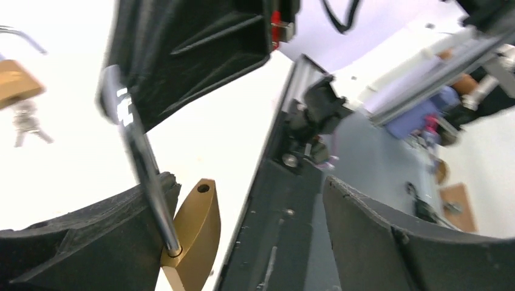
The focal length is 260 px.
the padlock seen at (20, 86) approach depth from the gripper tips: 17.7 cm
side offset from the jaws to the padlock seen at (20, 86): 28.8 cm to the left
